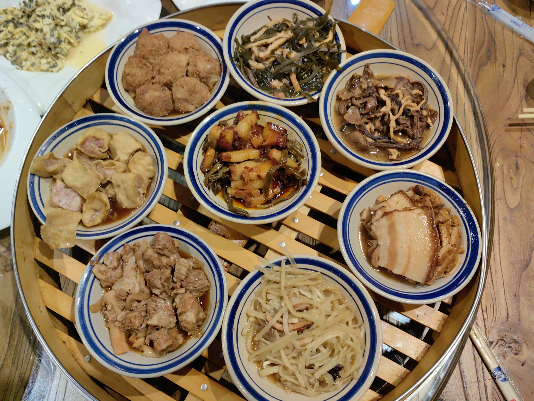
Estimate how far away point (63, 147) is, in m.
0.48
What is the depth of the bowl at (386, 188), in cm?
48.6
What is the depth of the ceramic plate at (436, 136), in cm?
52.2
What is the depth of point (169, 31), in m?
0.53
